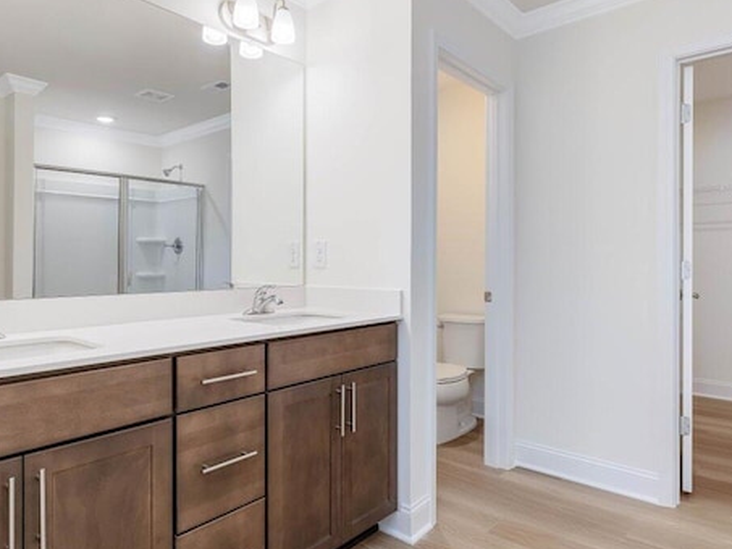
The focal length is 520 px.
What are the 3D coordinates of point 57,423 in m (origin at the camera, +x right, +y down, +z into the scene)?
(-0.69, 0.33, 1.13)

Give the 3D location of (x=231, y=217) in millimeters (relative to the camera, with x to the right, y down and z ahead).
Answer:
(-598, -257, 2253)

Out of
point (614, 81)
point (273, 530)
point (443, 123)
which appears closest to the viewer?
point (273, 530)

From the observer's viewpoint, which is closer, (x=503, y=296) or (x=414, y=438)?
(x=414, y=438)

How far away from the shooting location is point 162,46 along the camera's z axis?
6.43 ft

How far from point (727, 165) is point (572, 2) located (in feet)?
8.31

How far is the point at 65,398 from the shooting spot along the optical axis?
1.14 meters

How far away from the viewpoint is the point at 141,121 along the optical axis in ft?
6.40

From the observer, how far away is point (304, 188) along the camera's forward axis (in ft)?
8.01

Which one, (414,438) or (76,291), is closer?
(76,291)

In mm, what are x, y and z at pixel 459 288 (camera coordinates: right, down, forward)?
(691, 96, 3891)

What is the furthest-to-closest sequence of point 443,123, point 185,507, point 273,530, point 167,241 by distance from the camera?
point 443,123
point 167,241
point 273,530
point 185,507

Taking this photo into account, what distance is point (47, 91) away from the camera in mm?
1687

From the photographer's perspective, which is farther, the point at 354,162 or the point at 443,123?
the point at 443,123

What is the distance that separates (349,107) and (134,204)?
1000mm

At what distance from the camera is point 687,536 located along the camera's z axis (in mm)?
2196

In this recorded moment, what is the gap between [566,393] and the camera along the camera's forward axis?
276 cm

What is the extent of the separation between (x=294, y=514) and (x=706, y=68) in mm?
3871

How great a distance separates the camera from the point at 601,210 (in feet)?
8.61

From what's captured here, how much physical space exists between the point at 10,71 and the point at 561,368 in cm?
272

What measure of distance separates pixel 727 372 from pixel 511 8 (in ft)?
11.3

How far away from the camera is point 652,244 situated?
2481 millimetres

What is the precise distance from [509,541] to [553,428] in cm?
83
